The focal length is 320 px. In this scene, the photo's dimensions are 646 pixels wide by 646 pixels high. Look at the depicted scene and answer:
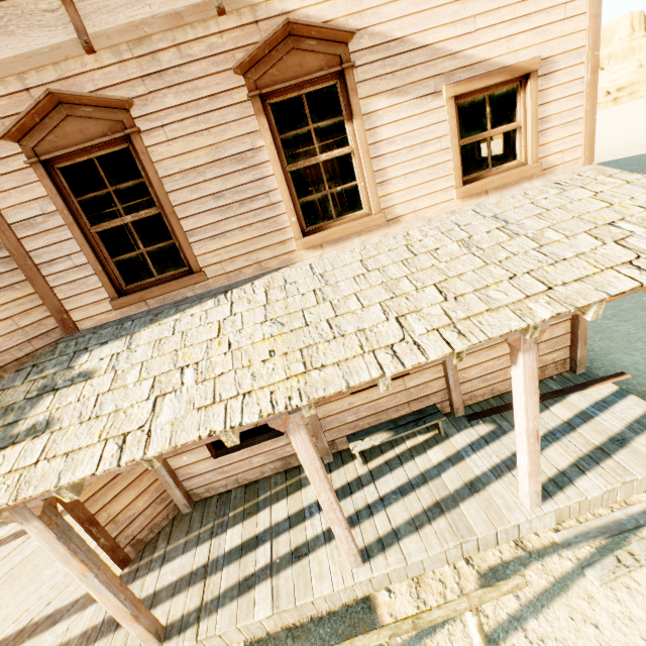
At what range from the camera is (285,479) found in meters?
5.65

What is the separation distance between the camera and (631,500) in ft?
14.1

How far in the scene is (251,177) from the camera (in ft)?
13.1

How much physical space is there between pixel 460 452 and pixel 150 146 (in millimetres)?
6027

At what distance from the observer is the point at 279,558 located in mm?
4480

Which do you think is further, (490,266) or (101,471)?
(490,266)

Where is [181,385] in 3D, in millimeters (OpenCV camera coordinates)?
(-1365, 598, 3109)

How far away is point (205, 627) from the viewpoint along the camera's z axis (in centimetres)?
400

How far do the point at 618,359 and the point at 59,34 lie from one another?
390 inches

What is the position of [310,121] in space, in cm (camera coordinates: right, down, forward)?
(-15, -247, 396)

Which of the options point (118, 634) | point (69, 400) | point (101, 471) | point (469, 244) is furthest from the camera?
point (118, 634)

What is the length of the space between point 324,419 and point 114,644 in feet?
12.8

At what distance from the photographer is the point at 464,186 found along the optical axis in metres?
4.42

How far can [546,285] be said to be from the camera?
9.86 ft

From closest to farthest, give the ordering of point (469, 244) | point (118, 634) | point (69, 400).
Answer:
1. point (69, 400)
2. point (469, 244)
3. point (118, 634)

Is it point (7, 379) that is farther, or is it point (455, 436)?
point (455, 436)

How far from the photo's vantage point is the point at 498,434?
5.26 m

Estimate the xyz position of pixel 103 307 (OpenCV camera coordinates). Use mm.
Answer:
(-2918, -208, 4293)

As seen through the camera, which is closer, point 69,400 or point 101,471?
point 101,471

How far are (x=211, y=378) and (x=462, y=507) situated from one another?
12.5 ft

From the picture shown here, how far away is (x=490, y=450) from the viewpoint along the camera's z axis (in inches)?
198

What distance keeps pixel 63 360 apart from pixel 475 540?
5.61 metres

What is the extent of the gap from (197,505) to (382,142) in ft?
21.2
